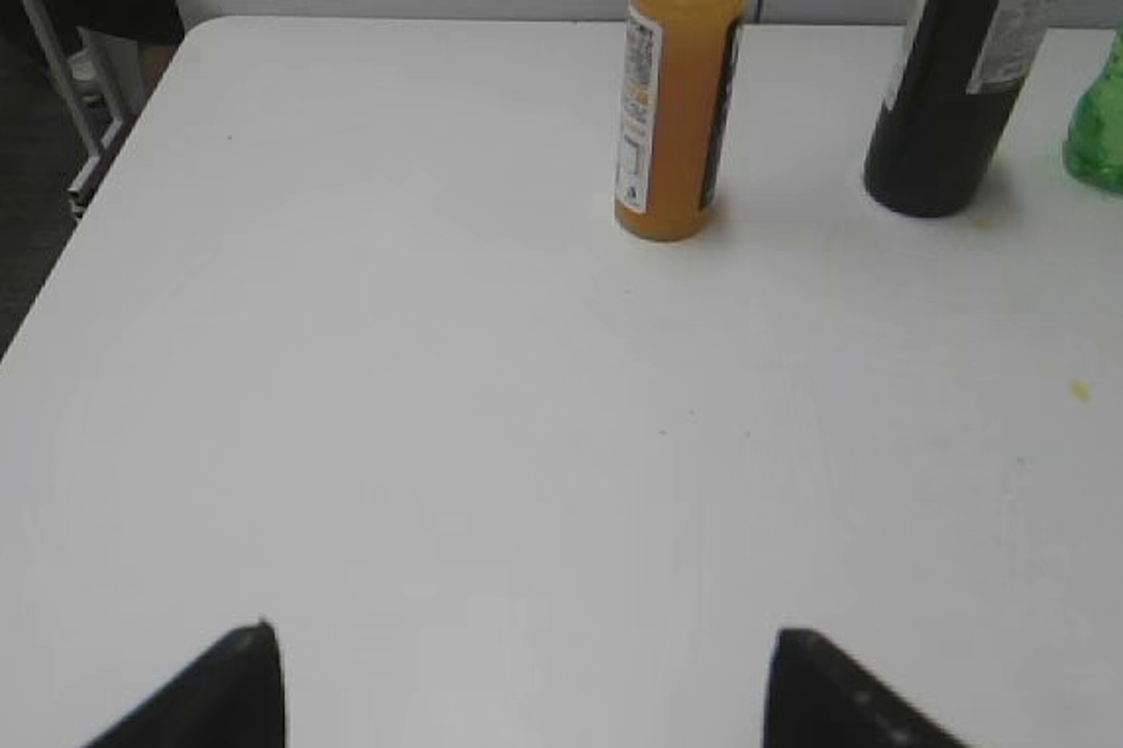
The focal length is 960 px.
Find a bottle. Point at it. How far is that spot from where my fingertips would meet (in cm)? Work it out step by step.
Where the fingertips would meet: pixel (522, 704), depth ≈ 12.0 cm
Bottle: pixel (680, 40), depth ≈ 41.2 cm
Ahead = object depth - fingertip depth = 41.2 - 12.0 = 29.2 cm
Right of the fingertips ≈ 7.2 cm
Down from the fingertips ≈ -20.4 cm
Total distance = sqrt(ahead^2 + right^2 + down^2) = sqrt(29.2^2 + 7.2^2 + (-20.4)^2) = 36.3 cm
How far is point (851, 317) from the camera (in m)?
0.455
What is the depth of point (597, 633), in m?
0.353
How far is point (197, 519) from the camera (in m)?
0.388
